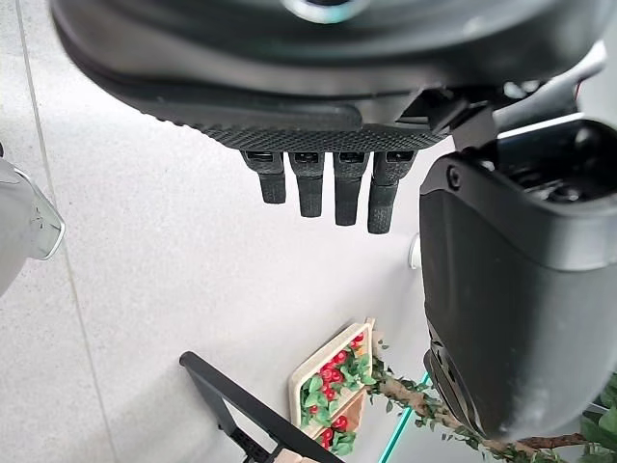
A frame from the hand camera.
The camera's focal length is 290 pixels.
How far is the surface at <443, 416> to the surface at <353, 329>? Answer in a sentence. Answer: The surface at <443, 416> and the surface at <353, 329> are 48.8 centimetres apart.
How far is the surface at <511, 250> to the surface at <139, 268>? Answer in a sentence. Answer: The surface at <511, 250> and the surface at <139, 268> are 58.4 centimetres apart.
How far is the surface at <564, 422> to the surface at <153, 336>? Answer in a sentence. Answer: The surface at <564, 422> and the surface at <153, 336> are 64.1 centimetres apart.
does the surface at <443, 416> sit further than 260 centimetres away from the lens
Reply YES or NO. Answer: NO
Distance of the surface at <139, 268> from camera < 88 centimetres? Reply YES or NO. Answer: YES
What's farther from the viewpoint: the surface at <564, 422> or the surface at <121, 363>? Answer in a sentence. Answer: In this photo, of the surface at <564, 422> and the surface at <121, 363>, the more distant one is the surface at <121, 363>.
